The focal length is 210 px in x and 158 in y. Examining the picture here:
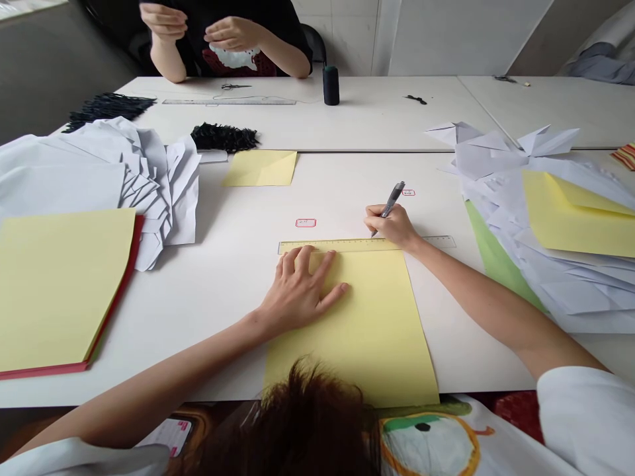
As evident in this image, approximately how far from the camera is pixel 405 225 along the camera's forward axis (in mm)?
307

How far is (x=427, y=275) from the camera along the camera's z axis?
315mm

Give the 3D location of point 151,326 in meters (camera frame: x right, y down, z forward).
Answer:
(-0.237, 0.171, 0.344)

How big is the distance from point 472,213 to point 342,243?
0.886ft

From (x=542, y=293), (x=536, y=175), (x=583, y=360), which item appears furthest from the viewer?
(x=536, y=175)

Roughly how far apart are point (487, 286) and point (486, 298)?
0.02 m

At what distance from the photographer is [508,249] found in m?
0.31

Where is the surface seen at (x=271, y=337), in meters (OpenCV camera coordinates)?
(-0.053, 0.162, 0.268)

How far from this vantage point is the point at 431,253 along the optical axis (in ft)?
0.94

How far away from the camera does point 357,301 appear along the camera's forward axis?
30.9 centimetres

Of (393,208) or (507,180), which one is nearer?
(393,208)

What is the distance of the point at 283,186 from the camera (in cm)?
47.0

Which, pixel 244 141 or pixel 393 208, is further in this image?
pixel 244 141

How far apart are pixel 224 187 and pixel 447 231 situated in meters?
0.47

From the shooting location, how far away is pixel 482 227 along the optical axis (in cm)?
35.2

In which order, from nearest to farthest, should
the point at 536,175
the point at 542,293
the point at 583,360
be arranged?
1. the point at 583,360
2. the point at 542,293
3. the point at 536,175

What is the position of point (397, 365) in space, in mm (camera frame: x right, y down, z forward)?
(103, 219, 257)

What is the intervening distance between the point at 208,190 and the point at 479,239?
55.8 centimetres

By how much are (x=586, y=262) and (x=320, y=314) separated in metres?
0.43

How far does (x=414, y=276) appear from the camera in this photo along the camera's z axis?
1.042ft

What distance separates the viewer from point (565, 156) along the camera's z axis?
41.5cm

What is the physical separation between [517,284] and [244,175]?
596 millimetres
